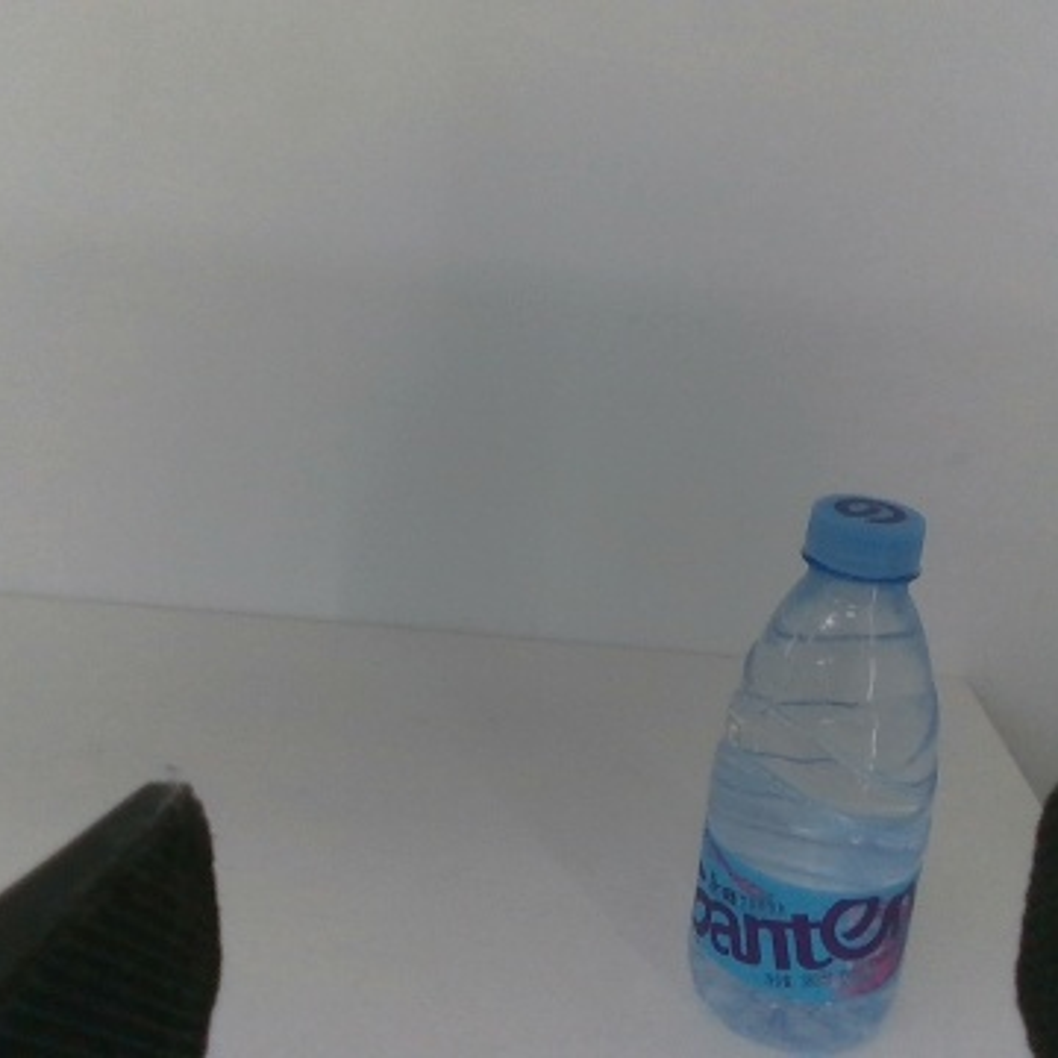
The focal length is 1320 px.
Question: If y grows downward from the top of the photo, does the blue cap seen at <862, 530> have a bigger y than the bottle seen at <824, 780>?
Answer: No

Question: If the image were displayed upside down on a monitor, which of the blue cap seen at <862, 530> or the bottle seen at <824, 780> would a viewer see further down the screen?
Answer: The blue cap

